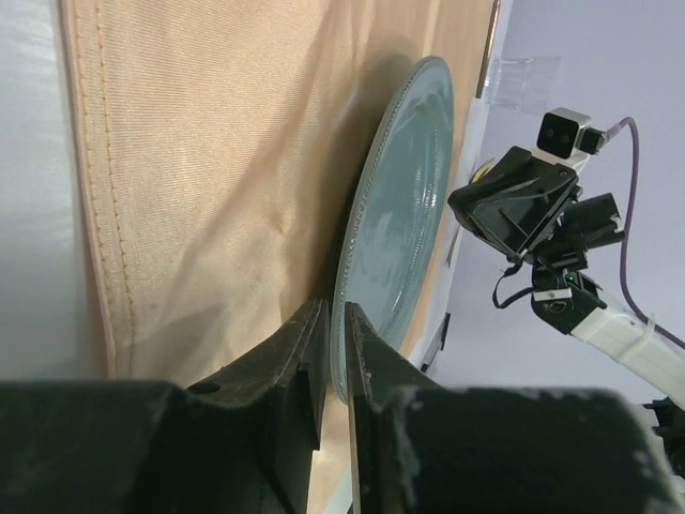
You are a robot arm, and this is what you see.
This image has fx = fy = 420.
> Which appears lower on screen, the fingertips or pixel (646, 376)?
Pixel (646, 376) is lower in the picture.
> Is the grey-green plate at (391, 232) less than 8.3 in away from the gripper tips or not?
yes
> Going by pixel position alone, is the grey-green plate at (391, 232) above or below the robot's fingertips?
In the photo, the grey-green plate at (391, 232) is above the robot's fingertips.
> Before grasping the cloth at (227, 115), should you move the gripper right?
no
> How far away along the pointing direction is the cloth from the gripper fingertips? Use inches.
The along-axis distance from the fingertips to the cloth works out to 0.9 in.
